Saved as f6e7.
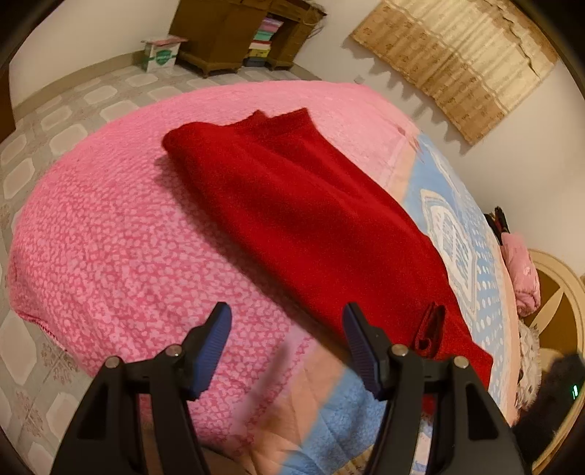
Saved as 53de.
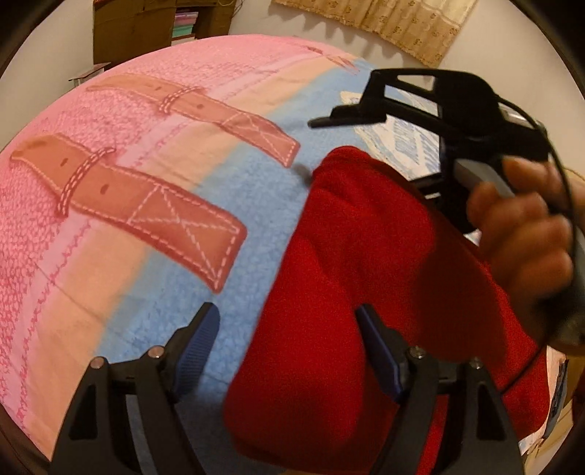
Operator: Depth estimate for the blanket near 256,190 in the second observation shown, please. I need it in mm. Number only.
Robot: 155
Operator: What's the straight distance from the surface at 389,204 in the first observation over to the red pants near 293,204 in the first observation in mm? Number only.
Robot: 169
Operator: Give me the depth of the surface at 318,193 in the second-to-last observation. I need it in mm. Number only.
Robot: 180
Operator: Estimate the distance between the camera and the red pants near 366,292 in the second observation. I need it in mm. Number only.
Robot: 126
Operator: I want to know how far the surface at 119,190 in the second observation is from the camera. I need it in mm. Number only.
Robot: 114
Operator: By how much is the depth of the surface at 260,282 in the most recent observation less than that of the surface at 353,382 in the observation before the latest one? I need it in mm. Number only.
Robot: 49
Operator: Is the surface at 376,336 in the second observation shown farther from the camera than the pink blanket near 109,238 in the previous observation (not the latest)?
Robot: no
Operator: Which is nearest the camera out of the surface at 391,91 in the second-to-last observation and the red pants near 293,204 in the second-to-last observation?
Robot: red pants near 293,204 in the second-to-last observation
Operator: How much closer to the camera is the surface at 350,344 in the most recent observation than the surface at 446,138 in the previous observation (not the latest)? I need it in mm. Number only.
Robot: 1418
